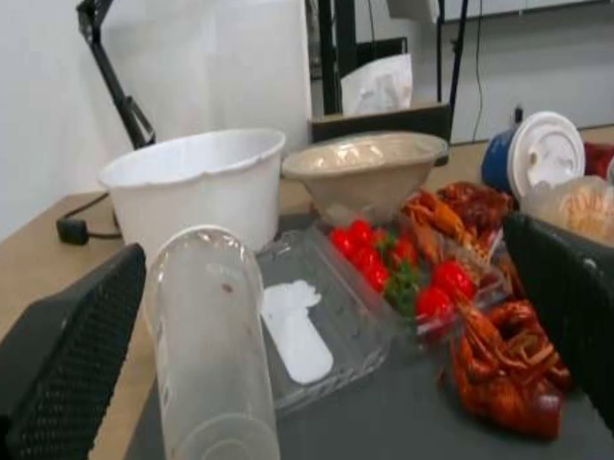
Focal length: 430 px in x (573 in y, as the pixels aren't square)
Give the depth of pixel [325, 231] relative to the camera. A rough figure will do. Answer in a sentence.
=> Its depth is about 50 cm.
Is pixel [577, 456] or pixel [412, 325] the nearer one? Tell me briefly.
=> Pixel [577, 456], by the look of it.
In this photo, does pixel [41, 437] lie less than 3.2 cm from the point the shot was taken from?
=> No
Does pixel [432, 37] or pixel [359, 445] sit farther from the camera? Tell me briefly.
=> Pixel [432, 37], by depth.
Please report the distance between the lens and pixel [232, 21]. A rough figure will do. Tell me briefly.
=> Close to 71 cm.
